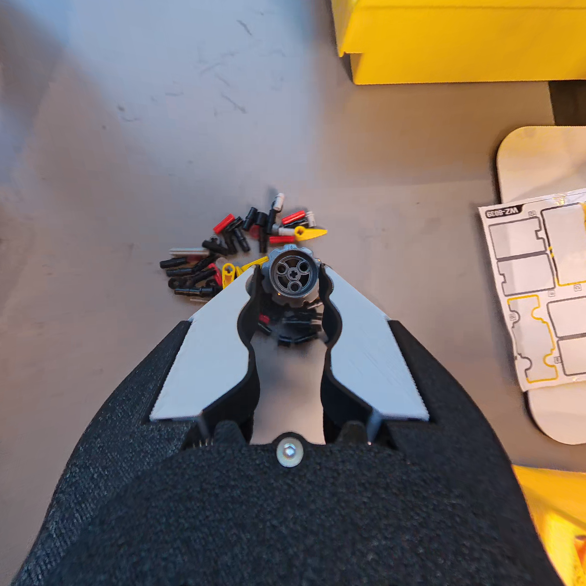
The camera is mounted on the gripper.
distance from camera to the point at (537, 442)	16.9 cm.
the point at (249, 229) depth value	16.1 cm.
direct distance the point at (25, 527)–the point at (529, 107)	43.4 cm.
